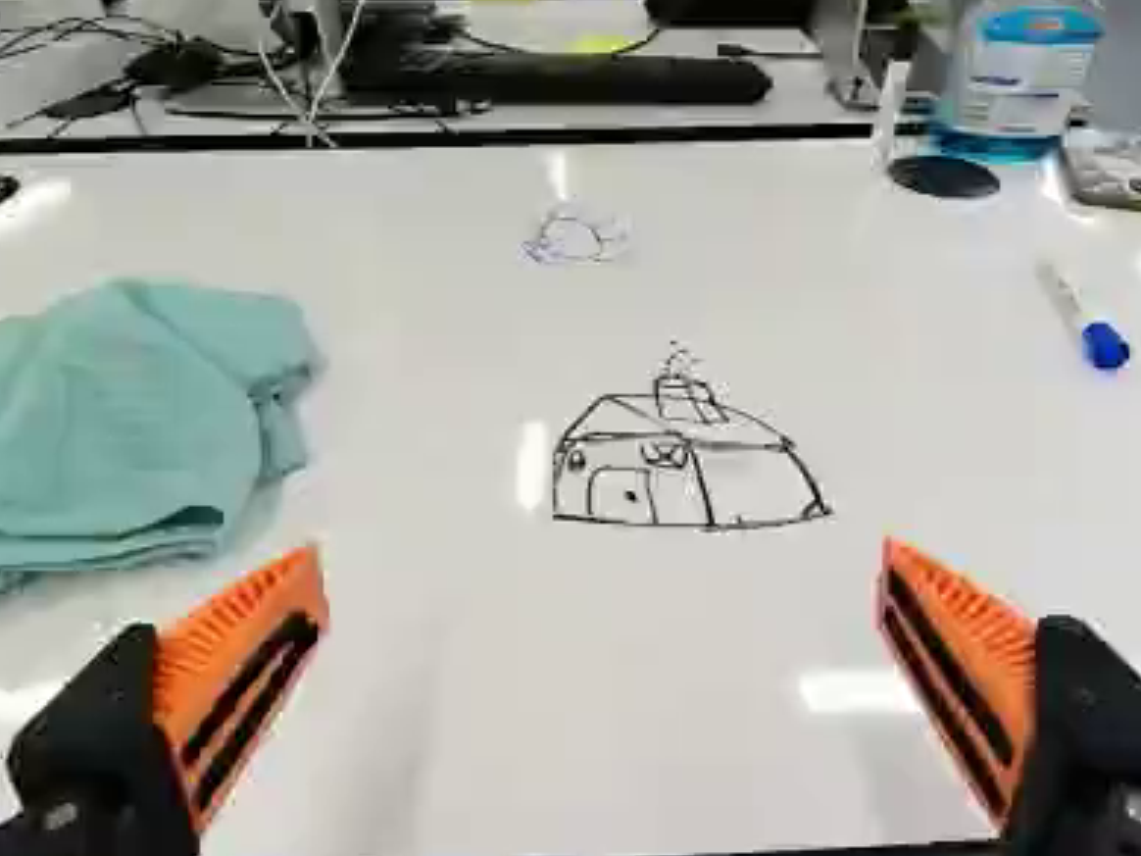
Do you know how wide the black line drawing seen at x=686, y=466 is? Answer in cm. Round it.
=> Approx. 11 cm.
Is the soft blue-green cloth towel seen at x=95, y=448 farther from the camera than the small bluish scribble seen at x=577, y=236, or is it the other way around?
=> The small bluish scribble.
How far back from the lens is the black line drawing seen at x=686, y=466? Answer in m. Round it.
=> Approx. 0.34 m.
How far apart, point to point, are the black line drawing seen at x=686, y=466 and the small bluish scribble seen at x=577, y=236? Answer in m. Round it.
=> Approx. 0.25 m.
